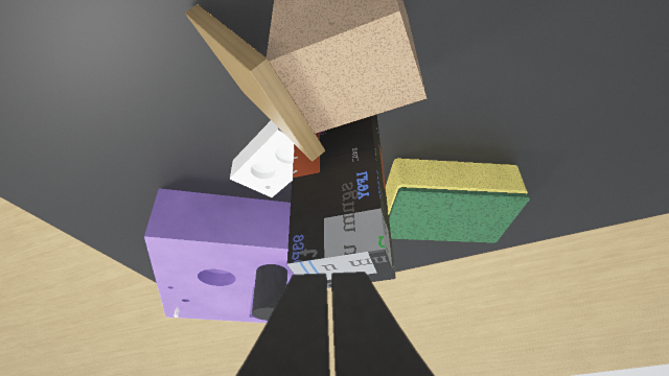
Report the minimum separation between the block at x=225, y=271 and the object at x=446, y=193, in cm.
7 centimetres
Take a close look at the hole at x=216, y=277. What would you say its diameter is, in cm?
4 centimetres
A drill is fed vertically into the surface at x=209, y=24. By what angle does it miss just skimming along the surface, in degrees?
0 degrees
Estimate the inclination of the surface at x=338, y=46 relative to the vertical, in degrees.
90 degrees
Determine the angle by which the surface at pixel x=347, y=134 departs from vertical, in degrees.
0 degrees
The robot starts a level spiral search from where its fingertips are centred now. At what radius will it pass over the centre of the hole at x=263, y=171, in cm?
19 centimetres
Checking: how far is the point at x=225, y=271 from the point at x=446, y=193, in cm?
25 centimetres
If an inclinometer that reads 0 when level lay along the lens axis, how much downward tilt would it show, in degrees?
38 degrees
